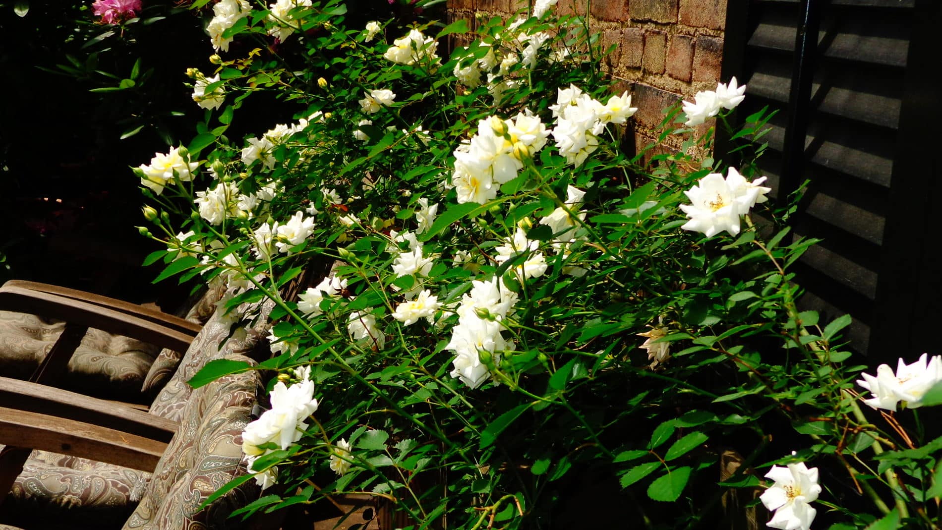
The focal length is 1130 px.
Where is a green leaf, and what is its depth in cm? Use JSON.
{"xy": [453, 217], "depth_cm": 97.6}
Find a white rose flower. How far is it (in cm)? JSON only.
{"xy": [721, 203], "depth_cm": 98.2}
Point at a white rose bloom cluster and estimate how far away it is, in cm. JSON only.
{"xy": [279, 424], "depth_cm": 104.0}
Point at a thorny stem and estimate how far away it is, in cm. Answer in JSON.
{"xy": [846, 392], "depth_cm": 96.3}
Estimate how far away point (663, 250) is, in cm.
115.7
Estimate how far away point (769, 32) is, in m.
1.323
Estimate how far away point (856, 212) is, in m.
1.134
